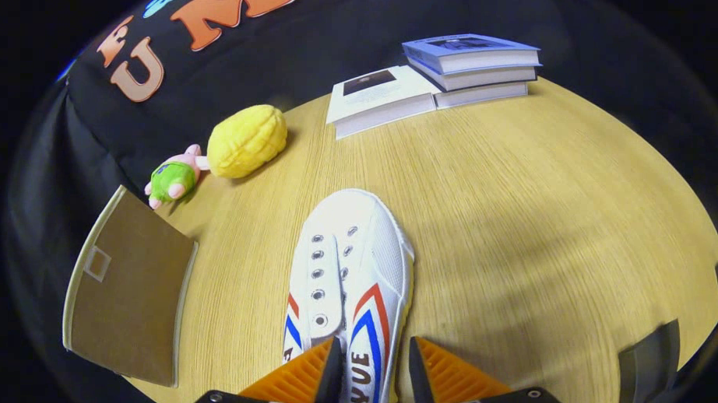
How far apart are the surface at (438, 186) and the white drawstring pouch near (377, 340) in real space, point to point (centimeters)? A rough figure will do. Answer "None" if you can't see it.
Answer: None
The surface at (464, 311) — depth (centimeters)? A rough figure will do.
Answer: 14 centimeters.
Check whether the distance from the camera to the surface at (331, 171) exceeds 70 centimeters. Reply YES or NO.
Answer: NO.
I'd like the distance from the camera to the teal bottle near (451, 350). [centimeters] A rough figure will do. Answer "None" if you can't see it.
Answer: None
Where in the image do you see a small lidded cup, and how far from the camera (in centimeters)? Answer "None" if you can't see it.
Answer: None
